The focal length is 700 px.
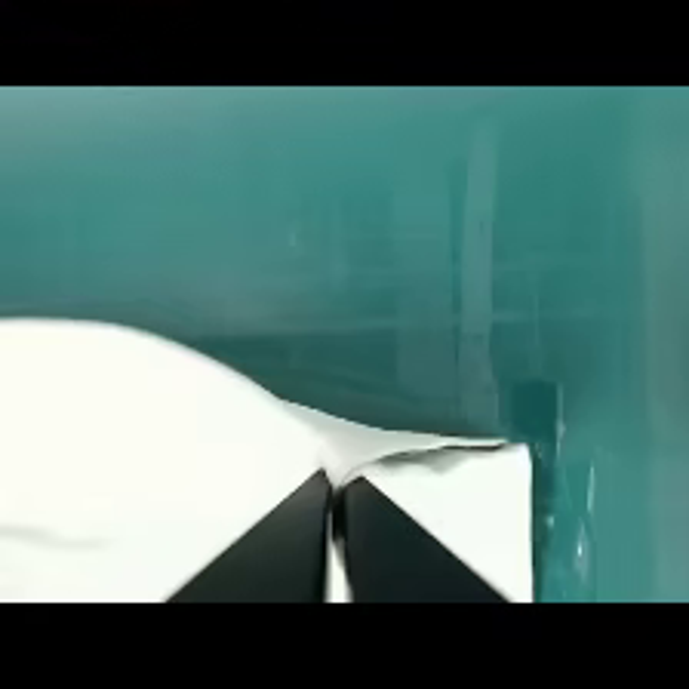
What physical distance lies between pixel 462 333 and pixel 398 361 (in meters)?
0.034

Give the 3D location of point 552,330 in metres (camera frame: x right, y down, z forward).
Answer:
(0.121, -0.025, 0.338)

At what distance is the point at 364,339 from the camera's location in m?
0.359

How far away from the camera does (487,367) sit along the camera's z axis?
34.3 centimetres

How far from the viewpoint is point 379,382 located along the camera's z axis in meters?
0.356

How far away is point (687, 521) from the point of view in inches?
12.59

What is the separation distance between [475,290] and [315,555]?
24.7 cm

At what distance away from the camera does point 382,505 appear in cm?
14.0

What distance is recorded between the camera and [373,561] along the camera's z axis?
4.60 inches

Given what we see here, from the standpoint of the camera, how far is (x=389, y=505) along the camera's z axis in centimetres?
14.0

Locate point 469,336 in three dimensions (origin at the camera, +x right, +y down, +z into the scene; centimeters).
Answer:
(8.4, -2.3, 34.6)

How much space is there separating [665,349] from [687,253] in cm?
4.5

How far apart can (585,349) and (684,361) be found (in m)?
0.042

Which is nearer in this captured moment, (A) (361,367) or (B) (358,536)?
(B) (358,536)

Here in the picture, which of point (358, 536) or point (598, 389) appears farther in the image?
point (598, 389)

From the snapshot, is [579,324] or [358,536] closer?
[358,536]

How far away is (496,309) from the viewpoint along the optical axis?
0.344 metres

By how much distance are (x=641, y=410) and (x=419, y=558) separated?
25.3cm

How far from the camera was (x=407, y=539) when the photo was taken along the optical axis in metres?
0.123

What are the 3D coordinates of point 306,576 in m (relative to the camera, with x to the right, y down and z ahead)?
(0.001, 0.033, 0.121)

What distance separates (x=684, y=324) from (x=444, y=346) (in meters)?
0.108
